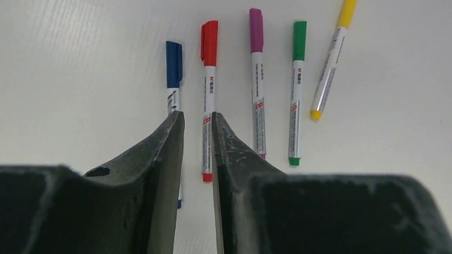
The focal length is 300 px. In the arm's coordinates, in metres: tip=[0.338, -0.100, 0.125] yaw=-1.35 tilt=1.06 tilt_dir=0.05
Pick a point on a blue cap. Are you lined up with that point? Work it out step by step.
Blue cap: at (173, 47)
Spot straight below the gripper: (176, 125)
Error right in the image: about -0.007 m
Error up in the image: about 0.066 m
Image right, in the arm's axes = (cos(yaw), sin(yaw)) = (cos(-1.35), sin(-1.35)) = (0.219, -0.976)
Image up, in the arm's axes = (-sin(yaw), cos(yaw)) = (0.976, 0.219)
Move = error right * image right + error up * image up = -0.007 * (0.219, -0.976) + 0.066 * (0.976, 0.219) = (0.063, 0.021) m
New position = tip + move = (0.338, -0.100) + (0.063, 0.021) = (0.401, -0.079) m
Length of the move = sqrt(0.063^2 + 0.021^2) = 0.066 m
Lined up (within 0.02 m)? 0.066 >= 0.02, so no
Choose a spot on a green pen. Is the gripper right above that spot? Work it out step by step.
Green pen: at (299, 25)
Spot straight below the gripper: (176, 125)
Error right in the image: about 0.116 m
Error up in the image: about 0.098 m
Image right, in the arm's axes = (cos(yaw), sin(yaw)) = (cos(-1.35), sin(-1.35)) = (0.219, -0.976)
Image up, in the arm's axes = (-sin(yaw), cos(yaw)) = (0.976, 0.219)
Move = error right * image right + error up * image up = 0.116 * (0.219, -0.976) + 0.098 * (0.976, 0.219) = (0.121, -0.092) m
New position = tip + move = (0.338, -0.100) + (0.121, -0.092) = (0.459, -0.192) m
Length of the move = sqrt(0.121^2 + (-0.092)^2) = 0.152 m
Lined up (within 0.02 m)? 0.152 >= 0.02, so no
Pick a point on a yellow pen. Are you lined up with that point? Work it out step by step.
Yellow pen: at (345, 17)
Spot straight below the gripper: (176, 125)
Error right in the image: about 0.172 m
Error up in the image: about 0.113 m
Image right, in the arm's axes = (cos(yaw), sin(yaw)) = (cos(-1.35), sin(-1.35)) = (0.219, -0.976)
Image up, in the arm's axes = (-sin(yaw), cos(yaw)) = (0.976, 0.219)
Move = error right * image right + error up * image up = 0.172 * (0.219, -0.976) + 0.113 * (0.976, 0.219) = (0.148, -0.143) m
New position = tip + move = (0.338, -0.100) + (0.148, -0.143) = (0.486, -0.243) m
Length of the move = sqrt(0.148^2 + (-0.143)^2) = 0.206 m
Lined up (within 0.02 m)? 0.206 >= 0.02, so no
